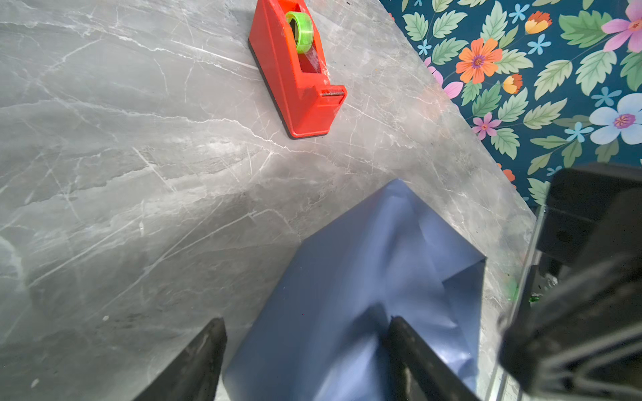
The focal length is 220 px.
(1) Which of the spot at column 510, row 222 and the paper at column 347, row 271 is the camera farther from?
Solution: spot at column 510, row 222
(2) Which of the spot at column 400, row 147 and the spot at column 488, row 129 is the camera farther from?
Solution: spot at column 488, row 129
(3) Which of the table at column 174, row 226 and the spot at column 514, row 64 is the camera farther from?
Solution: spot at column 514, row 64
(4) Which of the spot at column 444, row 193 and the spot at column 181, row 81 is the camera farther from?
Solution: spot at column 444, row 193
(5) In this picture, how far from the camera is the spot at column 477, row 77? Answer in meters. Number only.
Solution: 0.549
(6) distance from the paper at column 347, row 271 to the table at column 174, row 226? Answer in meters. Number only.
Solution: 0.159
